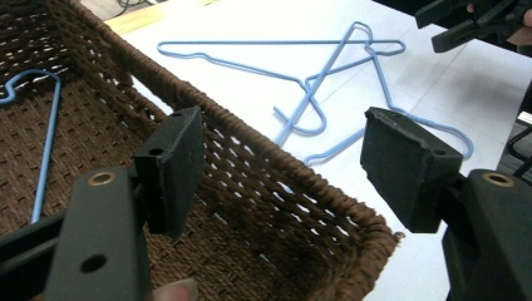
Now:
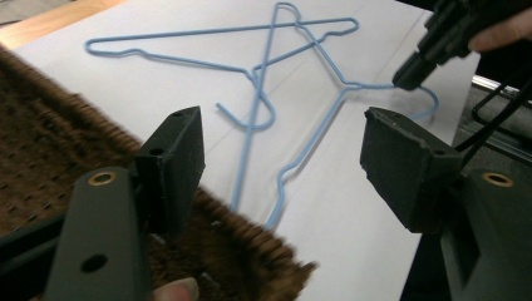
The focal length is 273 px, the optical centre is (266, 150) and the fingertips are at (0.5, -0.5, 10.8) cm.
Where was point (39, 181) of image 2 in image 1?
[121, 157]
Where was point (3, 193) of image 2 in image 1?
[90, 165]
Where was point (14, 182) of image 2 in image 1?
[100, 156]
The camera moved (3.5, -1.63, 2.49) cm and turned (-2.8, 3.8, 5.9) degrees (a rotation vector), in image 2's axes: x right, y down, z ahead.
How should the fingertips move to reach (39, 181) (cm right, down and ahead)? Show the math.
Match in image 1: (121, 157)
Lens distortion: small
Corrected for the turn = (121, 157) rotated by (2.8, -3.8, -5.9) degrees = (98, 160)
Parallax in x = 98 - 39 = 59 px
Pixels from centre = 98 - 266 = -168 px
Depth = (focal length × move right - pixels from centre × move ahead) / parallax = (273 × 3.5 - (-168) × 2.49) / 59 = (955.5 - (-418.32)) / 59 = 1373.82 / 59 = 23.3 cm
Right of the camera ≈ -19.6 cm
Down from the camera ≈ 2.6 cm
From the fingertips = (right, down, depth) - fingertips = (-19.6, 2.6, 23.3) - (0.5, -0.5, 10.8) = (-20.1, 3.1, 12.5) cm
Between the fingers? no
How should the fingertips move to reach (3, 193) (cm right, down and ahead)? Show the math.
Match in image 1: (90, 165)
Lens distortion: small
Corrected for the turn = (90, 165) rotated by (2.8, -3.8, -5.9) degrees = (66, 172)
Parallax in x = 66 - 3 = 63 px
Pixels from centre = 66 - 266 = -200 px
Depth = (focal length × move right - pixels from centre × move ahead) / parallax = (273 × 3.5 - (-200) × 2.49) / 63 = (955.5 - (-498)) / 63 = 1453.5 / 63 = 23.1 cm
Right of the camera ≈ -22.4 cm
Down from the camera ≈ 3.7 cm
From the fingertips = (right, down, depth) - fingertips = (-22.4, 3.7, 23.1) - (0.5, -0.5, 10.8) = (-22.9, 4.2, 12.3) cm
Between the fingers? no
